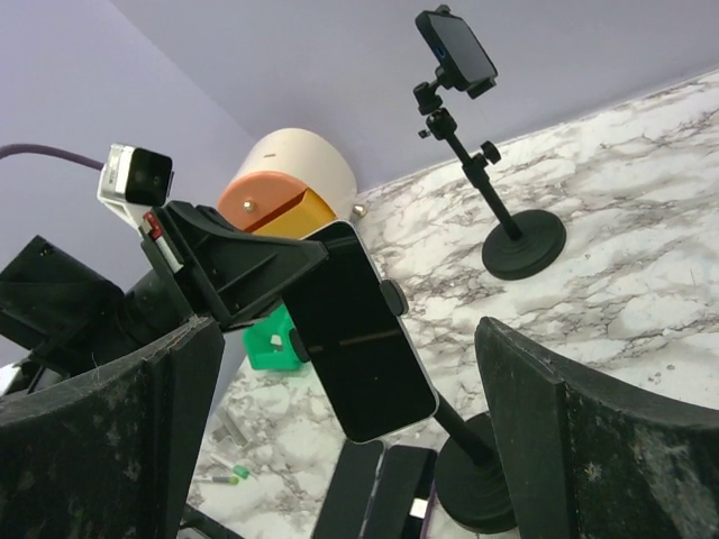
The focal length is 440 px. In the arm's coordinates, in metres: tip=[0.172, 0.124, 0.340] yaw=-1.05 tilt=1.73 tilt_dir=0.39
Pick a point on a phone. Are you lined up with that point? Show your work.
Phone: pixel (361, 350)
Going straight down, the gripper lands: below the picture
Gap right in the picture ~ -0.067 m
Gap up in the picture ~ 0.097 m
Picture right, in the arm's axes = (cos(yaw), sin(yaw)) = (cos(-1.05), sin(-1.05)) = (0.498, -0.867)
Picture up, in the arm's axes = (-sin(yaw), cos(yaw)) = (0.867, 0.498)
Move = gap right * picture right + gap up * picture up = -0.067 * (0.498, -0.867) + 0.097 * (0.867, 0.498) = (0.051, 0.106) m
New position = tip + move = (0.172, 0.124) + (0.051, 0.106) = (0.223, 0.230) m
Distance to move = sqrt(0.051**2 + 0.106**2) = 0.118 m
Lined up (within 0.02 m)? 0.118 >= 0.02, so no
